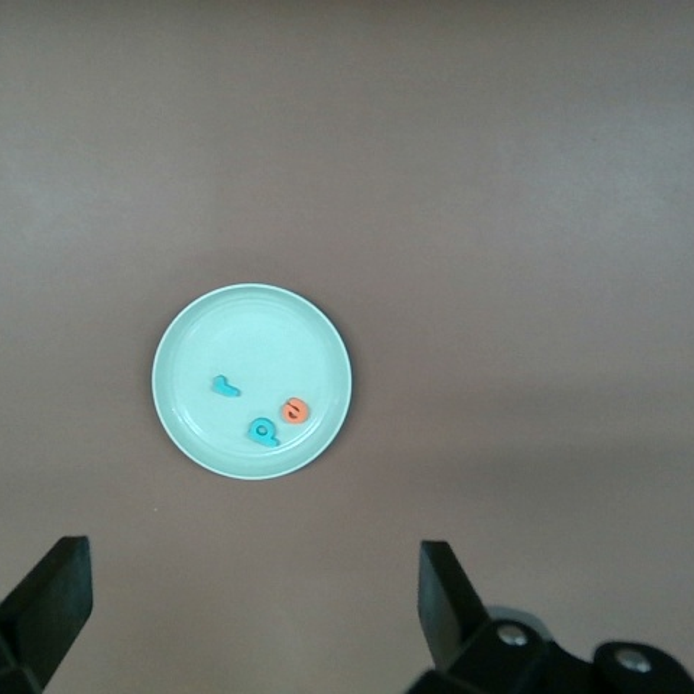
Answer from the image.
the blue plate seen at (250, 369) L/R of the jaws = left
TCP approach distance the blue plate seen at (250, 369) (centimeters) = 41.5
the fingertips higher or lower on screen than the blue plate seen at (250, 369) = lower
